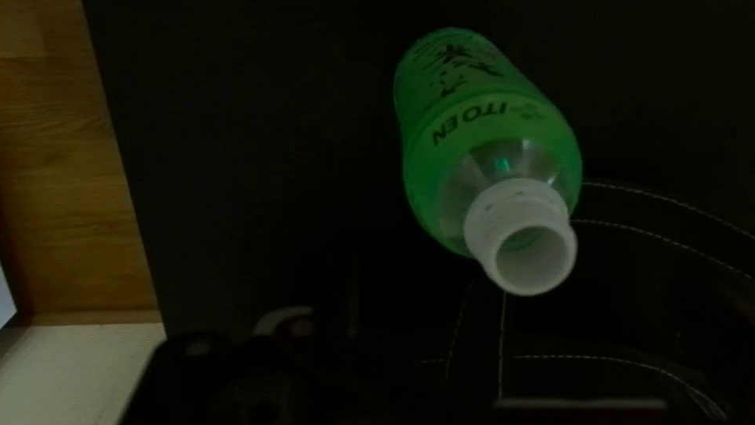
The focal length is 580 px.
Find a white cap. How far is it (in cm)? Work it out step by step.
Position in the image: (520, 207)
Opposite edges: (489, 187), (559, 283)
Span in pixels = √((559 − 489)² + (283 − 187)²) = 119 px
Physical span ≈ 3.5 cm
Depth = focal length × physical span ÷ span in pixels = 580 × 3.5 ÷ 119 = 17.1 cm
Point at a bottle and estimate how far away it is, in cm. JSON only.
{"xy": [492, 158], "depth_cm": 18.7}
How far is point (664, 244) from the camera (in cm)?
38.4
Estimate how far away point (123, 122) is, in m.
0.355
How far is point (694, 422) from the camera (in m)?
0.093
